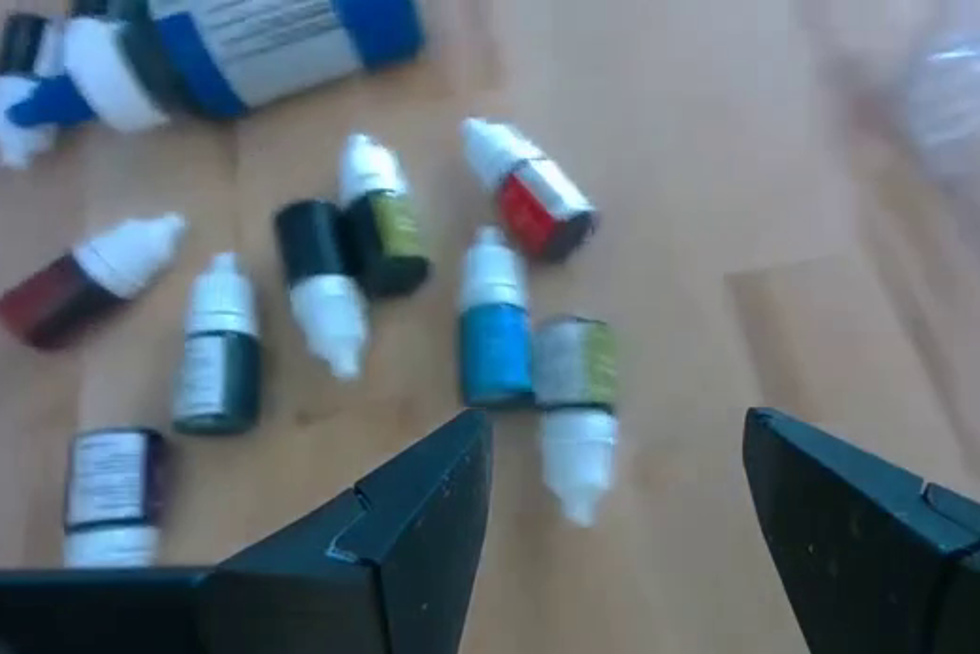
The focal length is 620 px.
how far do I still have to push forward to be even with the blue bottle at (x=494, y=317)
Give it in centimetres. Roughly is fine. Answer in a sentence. To be level with the blue bottle at (x=494, y=317), the gripper must still advance 5 cm.
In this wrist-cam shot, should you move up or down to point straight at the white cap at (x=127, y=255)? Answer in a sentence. For the fingers to point right at the white cap at (x=127, y=255), the wrist-cam view says move up.
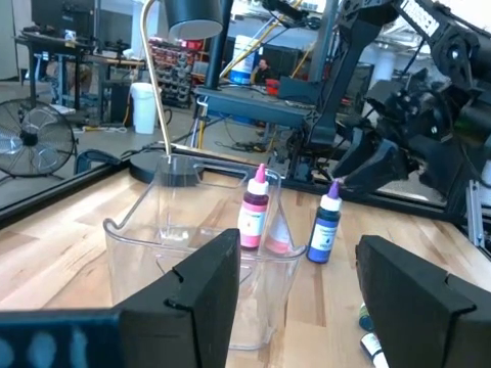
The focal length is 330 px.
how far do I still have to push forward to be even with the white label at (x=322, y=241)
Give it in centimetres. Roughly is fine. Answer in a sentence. To be level with the white label at (x=322, y=241), the gripper must still advance 31 cm.
